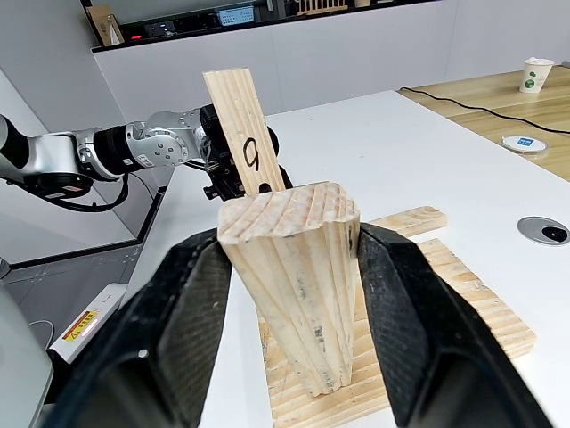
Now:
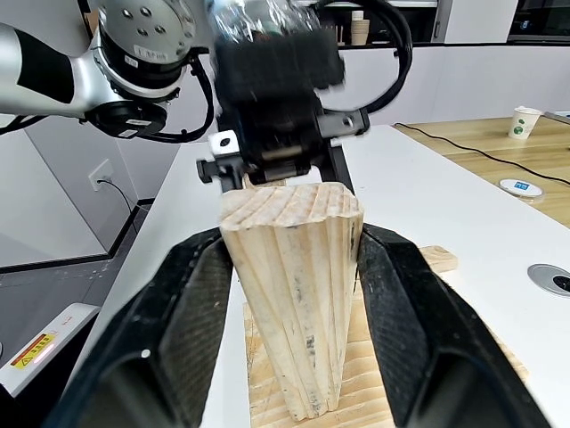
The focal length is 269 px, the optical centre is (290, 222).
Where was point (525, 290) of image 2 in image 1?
[512, 241]
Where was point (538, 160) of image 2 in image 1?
[549, 113]
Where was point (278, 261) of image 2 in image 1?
moved
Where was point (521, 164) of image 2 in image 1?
[528, 119]
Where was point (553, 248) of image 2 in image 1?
[547, 201]
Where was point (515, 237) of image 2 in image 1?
[509, 193]
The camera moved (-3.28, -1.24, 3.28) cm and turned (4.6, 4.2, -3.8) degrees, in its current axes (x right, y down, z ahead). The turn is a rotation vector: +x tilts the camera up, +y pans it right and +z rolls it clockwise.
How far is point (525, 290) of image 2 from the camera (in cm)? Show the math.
Match in image 1: (512, 241)
Lens distortion: small
Without the rotation = (512, 241) rotated by (-4.6, -4.2, 3.8) degrees = (480, 275)
Parallax in x = 480 - 525 = -45 px
Pixels from centre = 480 - 290 = 190 px
Depth = (focal length * move right - pixels from centre * move ahead) / parallax = (269 * (-3.28) - 190 * 3.28) / (-45) = (-882.32 - 623.2) / (-45) = -1505.52 / (-45) = 33.5 cm
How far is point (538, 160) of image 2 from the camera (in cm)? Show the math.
Match in image 1: (549, 113)
Lens distortion: small
Without the rotation = (549, 113) rotated by (-4.6, -4.2, 3.8) degrees = (513, 158)
Parallax in x = 513 - 538 = -25 px
Pixels from centre = 513 - 290 = 223 px
Depth = (focal length * move right - pixels from centre * move ahead) / parallax = (269 * (-3.28) - 223 * 3.28) / (-25) = (-882.32 - 731.44) / (-25) = -1613.76 / (-25) = 64.6 cm
